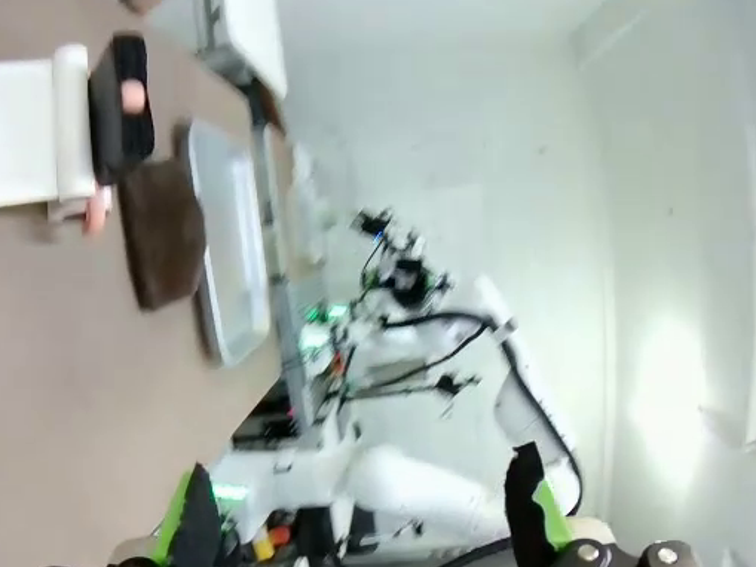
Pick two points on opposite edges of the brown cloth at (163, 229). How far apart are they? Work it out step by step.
Actual span ≈ 16.7 cm
Edge pixels: (153, 164), (175, 300)
Span in pixels = √((175 - 153)² + (300 - 164)²) = 138 px
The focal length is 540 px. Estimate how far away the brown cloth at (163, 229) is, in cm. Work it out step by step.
Depth = focal length · actual span / span in pixels = 540 · 16.7 / 138 = 65.3 cm
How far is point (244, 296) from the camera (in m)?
0.97
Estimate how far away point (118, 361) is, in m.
0.52
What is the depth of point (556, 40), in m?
3.47
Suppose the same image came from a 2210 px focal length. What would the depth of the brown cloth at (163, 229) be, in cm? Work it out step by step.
Depth = focal length · actual span / span in pixels = 2210 · 16.7 / 138 = 267.4 cm
